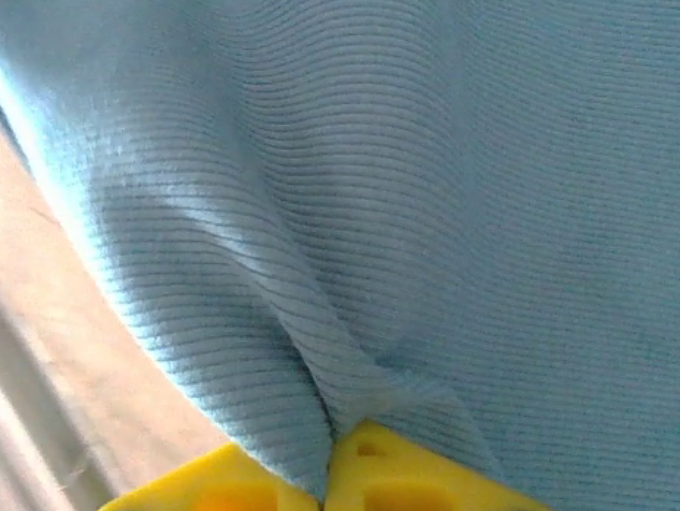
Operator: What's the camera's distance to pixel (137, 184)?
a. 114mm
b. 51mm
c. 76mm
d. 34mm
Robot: c.
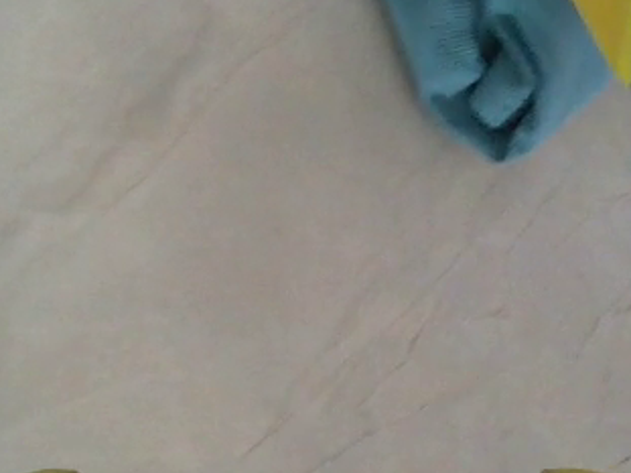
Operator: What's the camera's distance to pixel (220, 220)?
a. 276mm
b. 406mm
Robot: a.
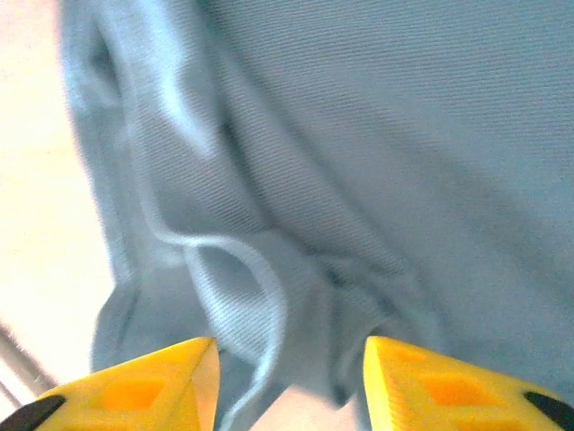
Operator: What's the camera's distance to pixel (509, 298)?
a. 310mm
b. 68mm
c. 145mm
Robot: c.
